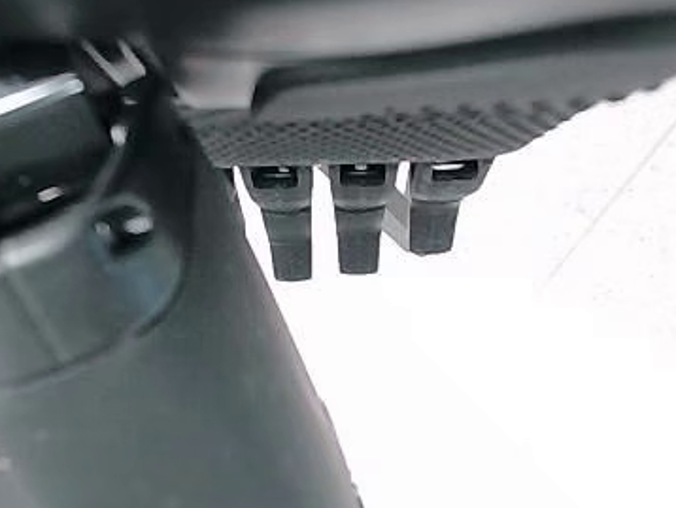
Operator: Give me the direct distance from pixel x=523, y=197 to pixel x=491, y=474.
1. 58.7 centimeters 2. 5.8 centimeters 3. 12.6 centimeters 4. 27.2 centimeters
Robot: 4
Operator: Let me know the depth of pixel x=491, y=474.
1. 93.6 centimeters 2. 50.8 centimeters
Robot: 2
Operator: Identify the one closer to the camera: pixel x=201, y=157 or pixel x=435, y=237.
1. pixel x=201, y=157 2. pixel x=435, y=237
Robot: 1
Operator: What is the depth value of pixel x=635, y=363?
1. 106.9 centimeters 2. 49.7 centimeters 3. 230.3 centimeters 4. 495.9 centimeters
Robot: 2
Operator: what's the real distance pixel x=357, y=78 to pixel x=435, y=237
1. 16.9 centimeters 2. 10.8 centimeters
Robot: 2
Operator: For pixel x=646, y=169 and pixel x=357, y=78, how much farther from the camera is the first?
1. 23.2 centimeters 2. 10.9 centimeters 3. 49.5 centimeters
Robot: 3
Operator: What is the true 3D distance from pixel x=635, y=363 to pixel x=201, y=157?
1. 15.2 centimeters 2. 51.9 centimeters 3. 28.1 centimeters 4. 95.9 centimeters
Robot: 2
